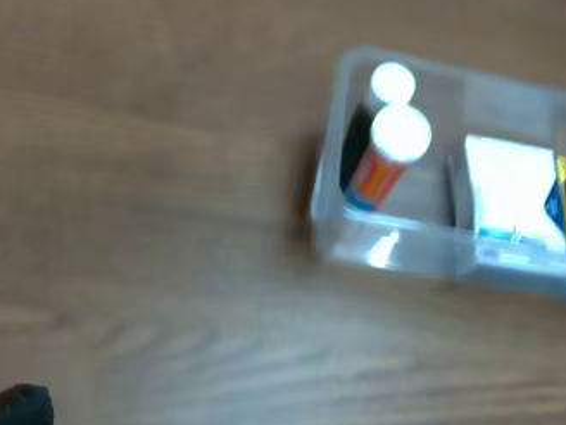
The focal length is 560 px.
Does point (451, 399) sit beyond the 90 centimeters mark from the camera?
No.
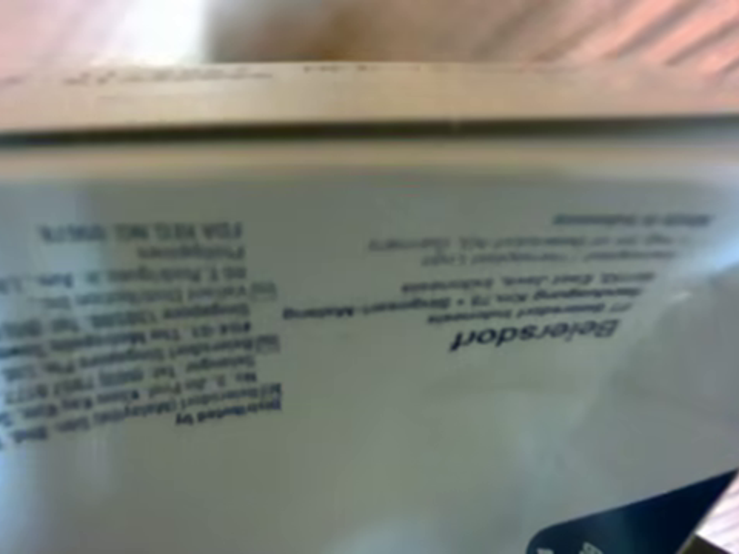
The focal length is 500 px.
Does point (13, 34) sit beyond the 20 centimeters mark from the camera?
No.
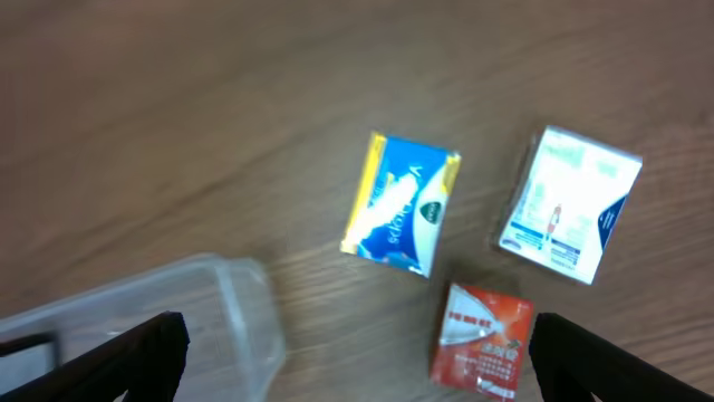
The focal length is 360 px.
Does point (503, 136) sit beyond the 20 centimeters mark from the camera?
Yes.
